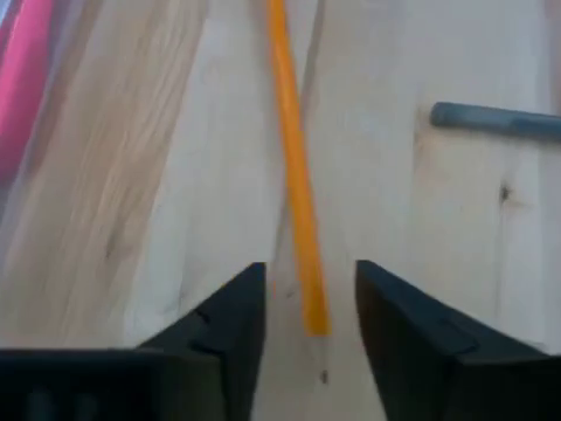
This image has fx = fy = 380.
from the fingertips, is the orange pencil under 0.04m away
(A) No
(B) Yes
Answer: A
